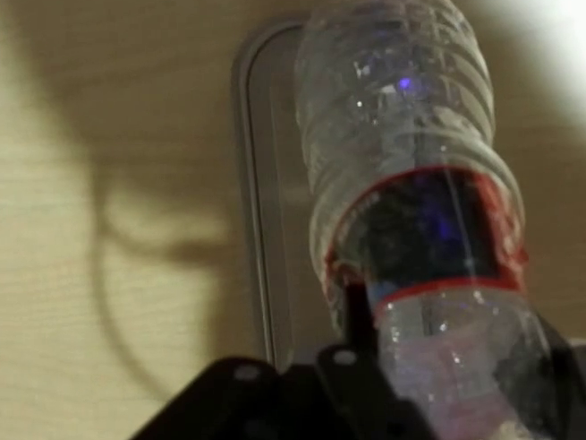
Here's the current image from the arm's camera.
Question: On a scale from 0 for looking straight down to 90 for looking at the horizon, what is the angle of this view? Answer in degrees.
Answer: 20

